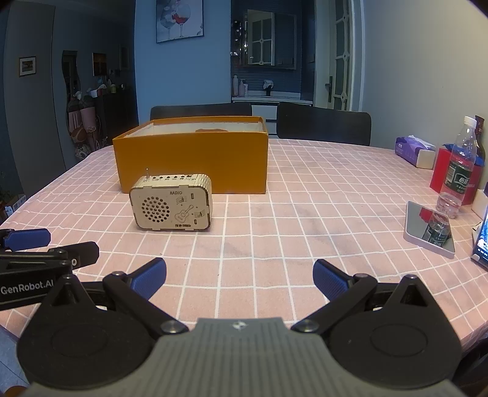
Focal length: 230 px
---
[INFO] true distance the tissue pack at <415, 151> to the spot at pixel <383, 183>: 31 cm
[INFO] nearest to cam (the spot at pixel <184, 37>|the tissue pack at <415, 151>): the tissue pack at <415, 151>
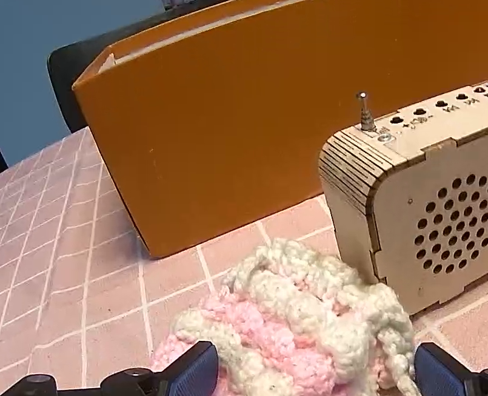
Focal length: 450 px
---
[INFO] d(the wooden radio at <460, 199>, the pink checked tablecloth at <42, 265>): 29 cm
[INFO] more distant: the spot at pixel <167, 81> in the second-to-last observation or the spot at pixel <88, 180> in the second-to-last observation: the spot at pixel <167, 81> in the second-to-last observation
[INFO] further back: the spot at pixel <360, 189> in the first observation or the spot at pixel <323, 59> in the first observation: the spot at pixel <323, 59> in the first observation
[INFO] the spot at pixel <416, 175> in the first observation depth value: 53 cm
